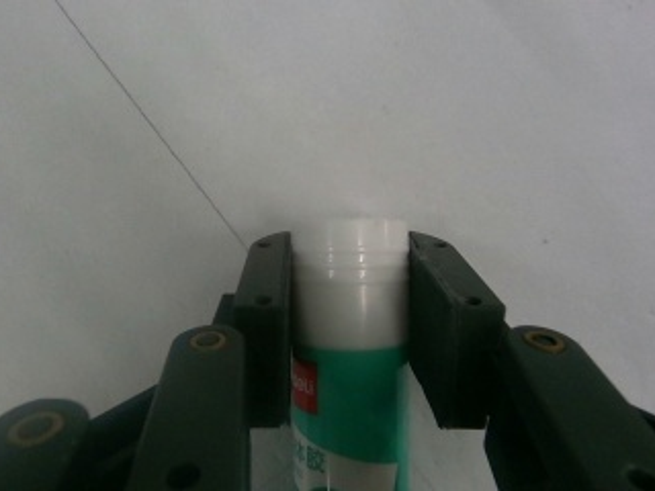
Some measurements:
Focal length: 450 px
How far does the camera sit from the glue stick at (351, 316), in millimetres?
The glue stick at (351, 316) sits about 74 mm away.

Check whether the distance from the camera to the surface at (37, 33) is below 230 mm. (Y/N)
Y

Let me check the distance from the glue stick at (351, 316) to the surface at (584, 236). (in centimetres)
The distance is about 7.1 cm.

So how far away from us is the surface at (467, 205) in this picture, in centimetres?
Around 11.2 cm.

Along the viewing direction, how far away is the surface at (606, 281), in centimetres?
The camera is 11.2 cm from the surface at (606, 281).

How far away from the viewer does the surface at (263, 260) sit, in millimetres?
It's 80 mm away.

